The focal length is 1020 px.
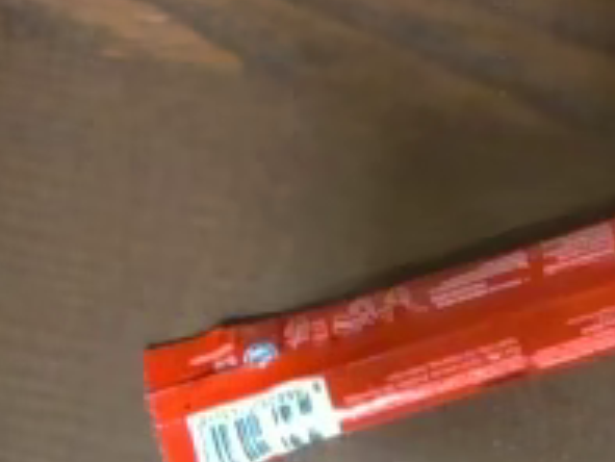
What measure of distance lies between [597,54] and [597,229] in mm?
45

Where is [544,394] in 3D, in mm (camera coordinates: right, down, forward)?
(54, 38, 226)

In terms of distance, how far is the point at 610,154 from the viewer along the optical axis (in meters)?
0.234

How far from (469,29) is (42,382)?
129 mm

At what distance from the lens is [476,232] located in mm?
236

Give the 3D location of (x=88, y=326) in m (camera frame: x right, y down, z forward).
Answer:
(-0.049, 0.023, 0.246)

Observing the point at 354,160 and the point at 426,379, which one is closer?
the point at 426,379

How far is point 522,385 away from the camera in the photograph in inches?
8.96

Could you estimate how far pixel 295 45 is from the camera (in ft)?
0.824

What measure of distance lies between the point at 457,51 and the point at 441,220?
41mm

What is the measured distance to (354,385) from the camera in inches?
8.81

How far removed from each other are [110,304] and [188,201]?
30 millimetres

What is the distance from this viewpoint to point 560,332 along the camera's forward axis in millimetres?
218

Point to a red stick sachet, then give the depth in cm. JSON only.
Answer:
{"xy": [494, 326], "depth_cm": 22.0}

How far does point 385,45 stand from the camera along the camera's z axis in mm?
248

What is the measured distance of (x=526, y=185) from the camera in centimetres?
23.6
